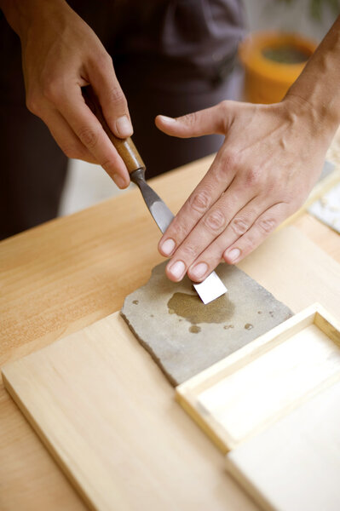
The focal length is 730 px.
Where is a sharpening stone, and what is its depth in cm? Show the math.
Location: (198, 321)
Edge pixels: (131, 330), (288, 309)
Size in pixels = √((288 - 131)² + (330 - 309)²) = 158 px
Physical size ≈ 12.6 cm
Distance = focal length · physical size / size in pixels = 730 · 12.6 / 158 = 58.2 cm
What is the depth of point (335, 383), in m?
0.54
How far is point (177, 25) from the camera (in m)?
0.77
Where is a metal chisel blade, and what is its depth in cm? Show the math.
Location: (163, 223)
Edge pixels: (134, 172), (216, 298)
Size in pixels = √((216 - 134)² + (298 - 172)²) = 150 px
Physical size ≈ 12.8 cm
Distance = focal length · physical size / size in pixels = 730 · 12.8 / 150 = 62.3 cm
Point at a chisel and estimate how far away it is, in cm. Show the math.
Location: (149, 195)
Edge pixels: (84, 88), (216, 297)
Size in pixels = √((216 - 84)² + (297 - 88)²) = 247 px
Physical size ≈ 21.2 cm
Distance = focal length · physical size / size in pixels = 730 · 21.2 / 247 = 62.7 cm
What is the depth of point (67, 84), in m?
0.62
